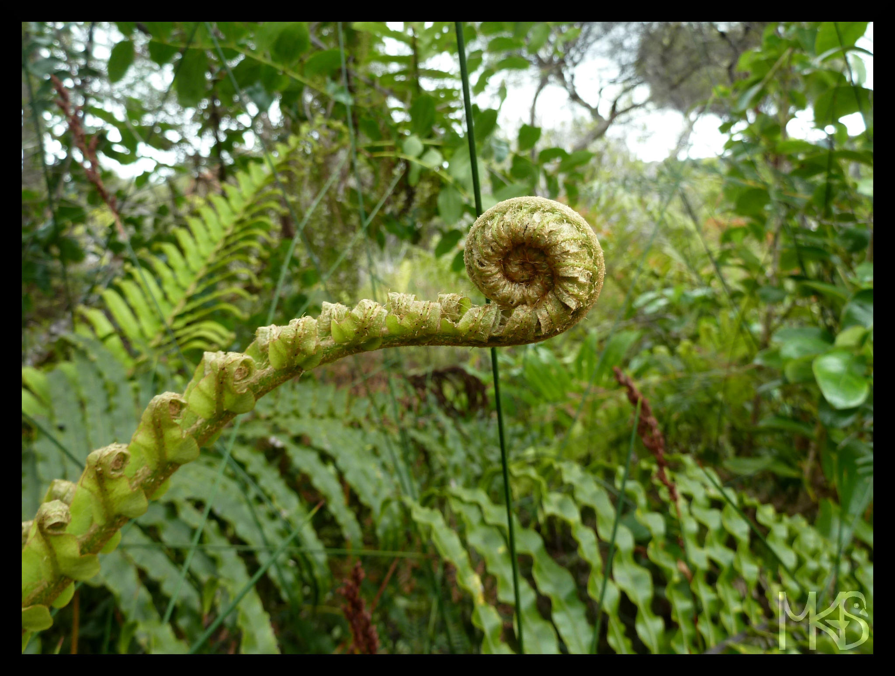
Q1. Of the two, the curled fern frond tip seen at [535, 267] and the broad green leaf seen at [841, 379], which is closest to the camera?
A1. The curled fern frond tip

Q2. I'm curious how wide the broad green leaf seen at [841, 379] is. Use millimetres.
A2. 38 millimetres

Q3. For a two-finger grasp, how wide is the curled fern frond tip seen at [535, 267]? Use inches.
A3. 1.1 inches

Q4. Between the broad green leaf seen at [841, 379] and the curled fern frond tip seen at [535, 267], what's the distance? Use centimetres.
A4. 34.6 centimetres

